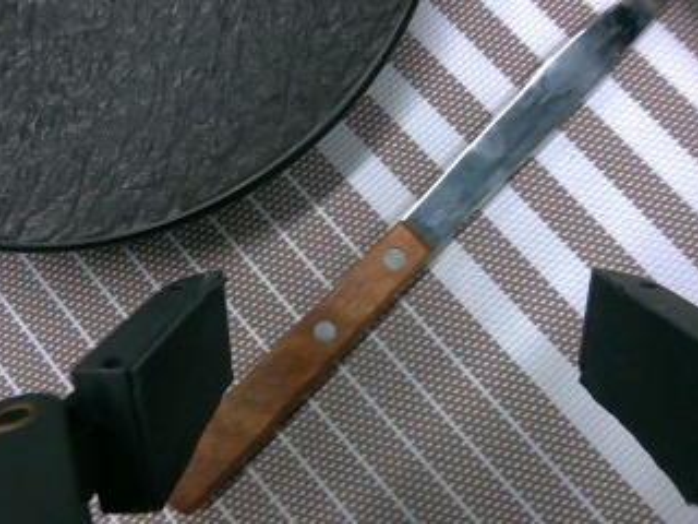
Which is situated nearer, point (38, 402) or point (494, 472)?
point (38, 402)

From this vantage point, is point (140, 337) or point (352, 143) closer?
point (140, 337)

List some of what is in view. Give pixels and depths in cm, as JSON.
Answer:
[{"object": "knife", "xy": [419, 232], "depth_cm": 13.9}]

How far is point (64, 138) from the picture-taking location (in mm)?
143

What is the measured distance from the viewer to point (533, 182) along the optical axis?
14.3cm

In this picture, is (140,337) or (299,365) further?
(299,365)

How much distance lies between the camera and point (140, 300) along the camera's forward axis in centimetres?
15.0

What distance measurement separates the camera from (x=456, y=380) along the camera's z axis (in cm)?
13.9

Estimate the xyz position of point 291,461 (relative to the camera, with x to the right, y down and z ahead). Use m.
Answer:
(-0.017, 0.059, 0.141)

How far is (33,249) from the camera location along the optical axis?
131 millimetres

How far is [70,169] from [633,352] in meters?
0.149

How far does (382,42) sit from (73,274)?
0.118m

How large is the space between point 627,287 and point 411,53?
0.104m

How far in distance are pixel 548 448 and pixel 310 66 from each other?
0.131 metres

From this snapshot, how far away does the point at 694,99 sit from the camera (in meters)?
0.141

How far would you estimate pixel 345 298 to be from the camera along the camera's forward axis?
136 millimetres

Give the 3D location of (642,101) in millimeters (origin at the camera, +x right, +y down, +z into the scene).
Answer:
(91, -50, 143)

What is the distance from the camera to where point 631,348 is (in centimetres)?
8.1
